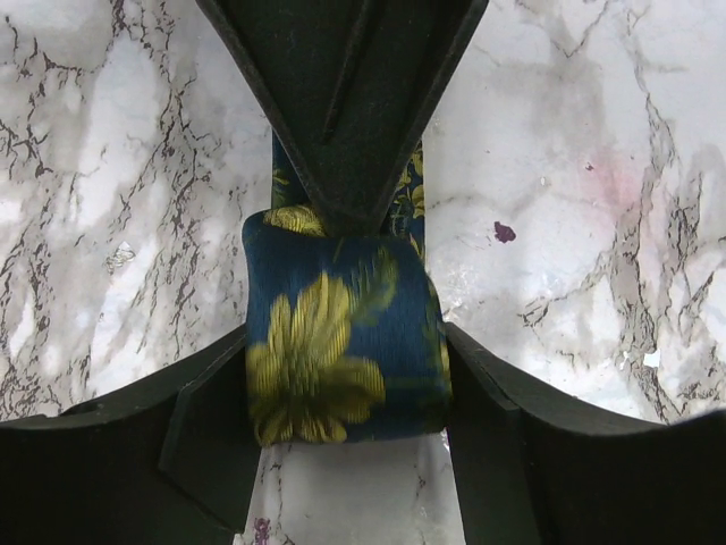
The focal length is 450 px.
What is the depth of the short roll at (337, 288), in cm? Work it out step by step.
True size ~ 4.7 cm
Edges: (249, 293), (432, 284)
Size in the image = sqrt((432 - 249)**2 + (293 - 284)**2) = 183 px
Distance = focal length * true size / size in the image = 450 * 4.7 / 183 = 11.6 cm
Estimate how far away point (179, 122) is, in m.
0.17
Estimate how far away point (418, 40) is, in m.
0.11
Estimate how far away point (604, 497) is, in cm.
4.0
